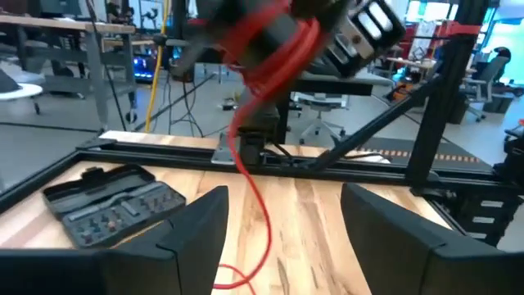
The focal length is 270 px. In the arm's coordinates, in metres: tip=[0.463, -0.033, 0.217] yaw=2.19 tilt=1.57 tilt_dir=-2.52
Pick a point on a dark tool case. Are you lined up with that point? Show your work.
Dark tool case: pixel (106, 205)
Spot straight below the gripper: below the image
Error right in the image ≈ -0.241 m
Error up in the image ≈ 0.255 m
Image right, in the arm's axes = (cos(yaw), sin(yaw)) = (cos(2.19), sin(2.19)) = (-0.580, 0.814)
Image up, in the arm's axes = (-sin(yaw), cos(yaw)) = (-0.814, -0.580)
Move = error right × image right + error up × image up = -0.241 × (-0.580, 0.814) + 0.255 × (-0.814, -0.580) = (-0.068, -0.344) m
Goal = tip + move = (0.463, -0.033) + (-0.068, -0.344) = (0.395, -0.377) m
Length of the move = √((-0.068)² + (-0.344)²) = 0.351 m
Lined up (within 0.02 m)? 0.351 ≥ 0.02, so no
